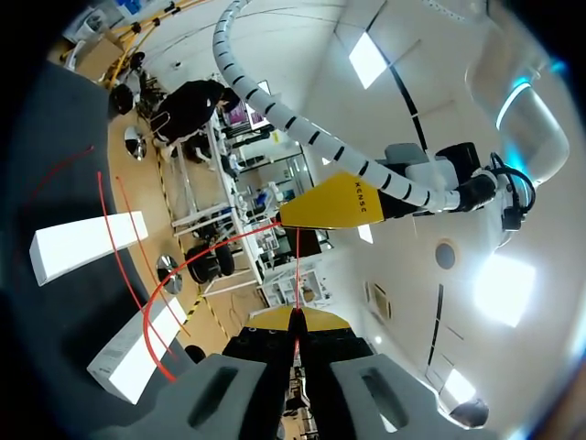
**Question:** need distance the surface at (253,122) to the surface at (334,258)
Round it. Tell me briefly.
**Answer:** Between the surface at (253,122) and the surface at (334,258), the distance is 388cm.

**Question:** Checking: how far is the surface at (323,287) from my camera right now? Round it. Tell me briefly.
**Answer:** The camera sees the surface at (323,287) at a depth of 481cm.

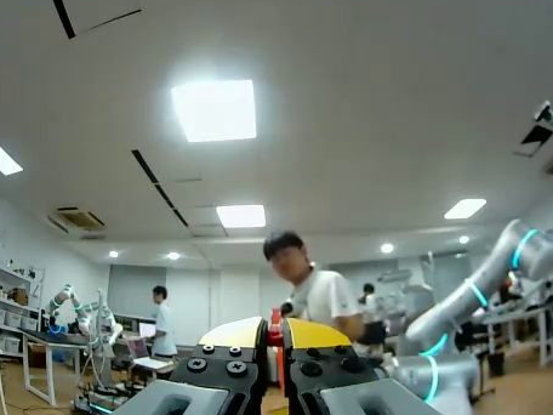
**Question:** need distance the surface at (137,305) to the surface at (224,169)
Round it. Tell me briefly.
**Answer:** Between the surface at (137,305) and the surface at (224,169), the distance is 422cm.

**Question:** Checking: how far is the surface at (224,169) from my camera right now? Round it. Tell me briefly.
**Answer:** The camera sees the surface at (224,169) at a depth of 250cm.

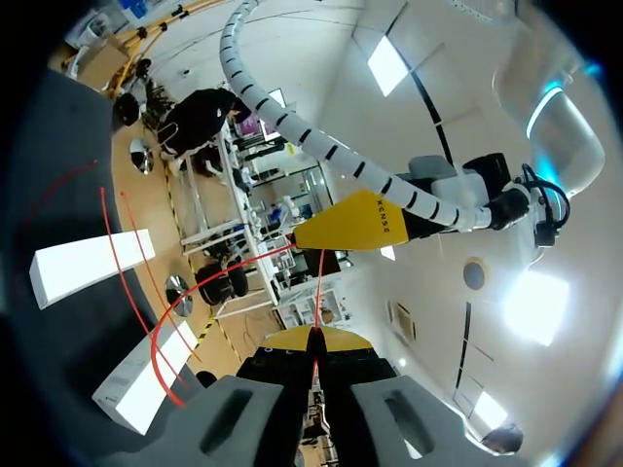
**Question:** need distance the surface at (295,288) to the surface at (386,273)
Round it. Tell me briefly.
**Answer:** Between the surface at (295,288) and the surface at (386,273), the distance is 226cm.

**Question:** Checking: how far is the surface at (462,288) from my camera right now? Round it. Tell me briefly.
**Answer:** The camera sees the surface at (462,288) at a depth of 180cm.

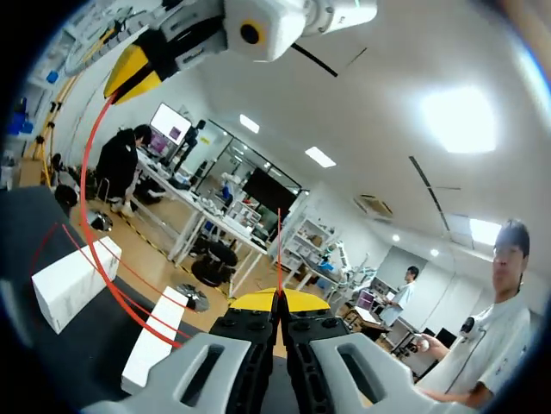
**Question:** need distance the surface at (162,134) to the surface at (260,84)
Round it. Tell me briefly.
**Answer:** Between the surface at (162,134) and the surface at (260,84), the distance is 166cm.

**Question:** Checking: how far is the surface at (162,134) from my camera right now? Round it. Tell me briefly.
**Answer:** The camera sees the surface at (162,134) at a depth of 190cm.

